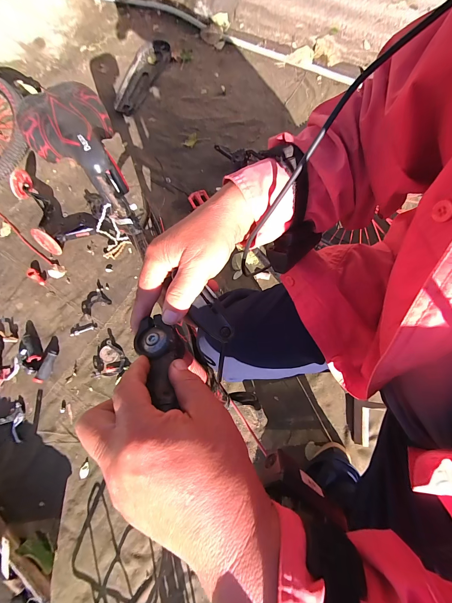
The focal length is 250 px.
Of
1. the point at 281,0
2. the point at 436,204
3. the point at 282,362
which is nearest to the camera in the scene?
the point at 436,204

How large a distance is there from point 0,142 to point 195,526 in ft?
5.11

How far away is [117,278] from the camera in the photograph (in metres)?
0.92

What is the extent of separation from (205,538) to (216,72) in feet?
5.31

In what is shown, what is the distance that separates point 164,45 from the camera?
1.33m

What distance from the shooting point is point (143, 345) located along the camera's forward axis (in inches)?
9.14

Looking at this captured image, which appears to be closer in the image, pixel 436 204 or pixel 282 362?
pixel 436 204

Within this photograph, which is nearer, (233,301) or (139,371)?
(139,371)

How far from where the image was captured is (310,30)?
3.756ft

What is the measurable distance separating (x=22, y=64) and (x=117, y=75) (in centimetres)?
48.7

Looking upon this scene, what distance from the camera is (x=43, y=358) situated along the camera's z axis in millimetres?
831

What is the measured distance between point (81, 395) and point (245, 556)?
82.2 cm

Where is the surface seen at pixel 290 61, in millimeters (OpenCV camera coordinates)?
(291, -1051, 1186)

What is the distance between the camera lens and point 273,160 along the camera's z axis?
0.25m

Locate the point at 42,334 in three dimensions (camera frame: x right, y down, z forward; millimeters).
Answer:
(-619, 121, 879)

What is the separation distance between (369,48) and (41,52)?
1.54 meters

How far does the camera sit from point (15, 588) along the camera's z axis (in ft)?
1.78

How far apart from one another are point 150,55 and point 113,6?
0.42 metres

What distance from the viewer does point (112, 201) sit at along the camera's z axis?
1.820 ft

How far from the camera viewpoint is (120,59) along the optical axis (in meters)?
1.36

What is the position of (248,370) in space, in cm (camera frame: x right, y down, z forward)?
(3.3, 10.1, 35.0)

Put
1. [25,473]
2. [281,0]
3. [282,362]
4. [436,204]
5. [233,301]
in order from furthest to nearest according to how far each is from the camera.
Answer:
1. [281,0]
2. [25,473]
3. [233,301]
4. [282,362]
5. [436,204]

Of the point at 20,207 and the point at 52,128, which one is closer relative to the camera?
the point at 52,128
